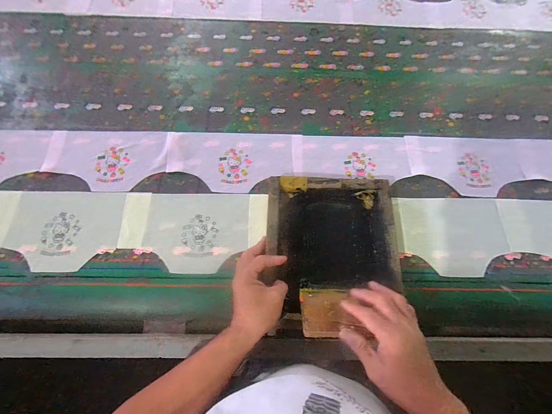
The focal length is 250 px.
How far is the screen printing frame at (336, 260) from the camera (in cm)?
50.1
